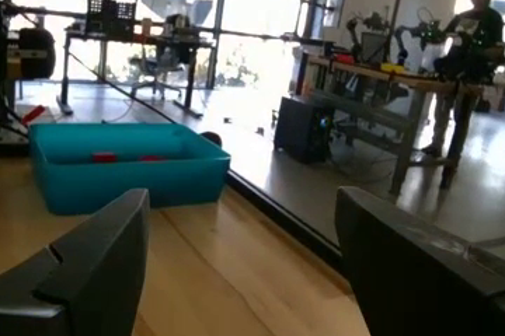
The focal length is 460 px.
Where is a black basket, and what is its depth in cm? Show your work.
Location: (111, 6)
Edges: (87, 12), (133, 16)
Apparent span = √((133 − 87)² + (16 − 12)²) = 46 px
Physical span ≈ 39.3 cm
Distance = focal length × physical span ÷ apparent span = 460 × 39.3 ÷ 46 = 393.0 cm
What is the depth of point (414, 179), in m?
3.54
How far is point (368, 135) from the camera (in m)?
3.61
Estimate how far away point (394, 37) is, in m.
3.65
